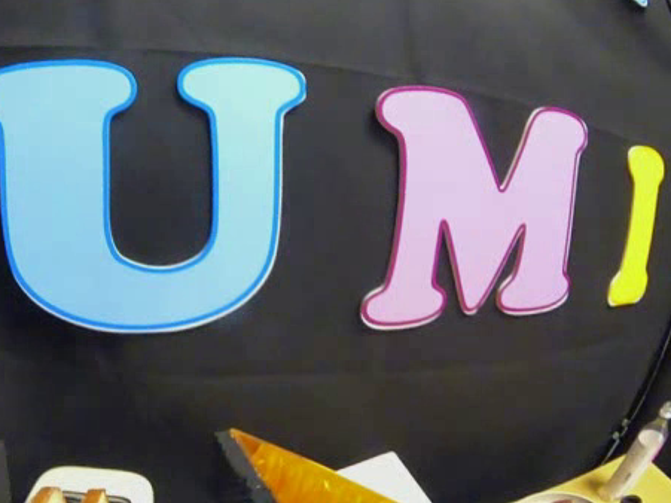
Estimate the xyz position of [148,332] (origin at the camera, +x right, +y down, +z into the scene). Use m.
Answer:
(-0.183, 0.094, 0.443)

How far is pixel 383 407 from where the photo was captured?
568 millimetres

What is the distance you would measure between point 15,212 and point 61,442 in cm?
29.6

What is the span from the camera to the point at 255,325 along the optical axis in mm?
488

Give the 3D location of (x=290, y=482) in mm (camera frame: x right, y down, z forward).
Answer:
(-6, 74, 123)

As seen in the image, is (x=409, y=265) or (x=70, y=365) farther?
(x=409, y=265)

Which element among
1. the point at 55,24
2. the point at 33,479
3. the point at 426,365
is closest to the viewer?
the point at 55,24

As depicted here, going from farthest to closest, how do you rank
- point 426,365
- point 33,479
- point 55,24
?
point 426,365 → point 33,479 → point 55,24

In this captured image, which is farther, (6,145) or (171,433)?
(171,433)

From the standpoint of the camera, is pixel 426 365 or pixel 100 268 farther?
pixel 426 365

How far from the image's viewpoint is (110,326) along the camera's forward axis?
0.424 metres

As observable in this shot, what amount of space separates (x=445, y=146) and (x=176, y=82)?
31.1 cm

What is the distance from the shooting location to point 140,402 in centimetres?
45.0

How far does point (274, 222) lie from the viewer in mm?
480

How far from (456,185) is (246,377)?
34.1 centimetres

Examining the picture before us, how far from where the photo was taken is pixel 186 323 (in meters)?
0.456

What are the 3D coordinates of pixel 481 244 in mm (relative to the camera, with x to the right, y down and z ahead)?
(189, -8, 584)

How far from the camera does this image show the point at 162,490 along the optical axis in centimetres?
47.6

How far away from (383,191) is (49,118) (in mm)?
358

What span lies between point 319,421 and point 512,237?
0.350 meters

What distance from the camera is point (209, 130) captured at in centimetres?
44.1

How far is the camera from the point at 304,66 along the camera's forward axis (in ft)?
1.521

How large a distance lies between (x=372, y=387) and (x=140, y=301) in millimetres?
299
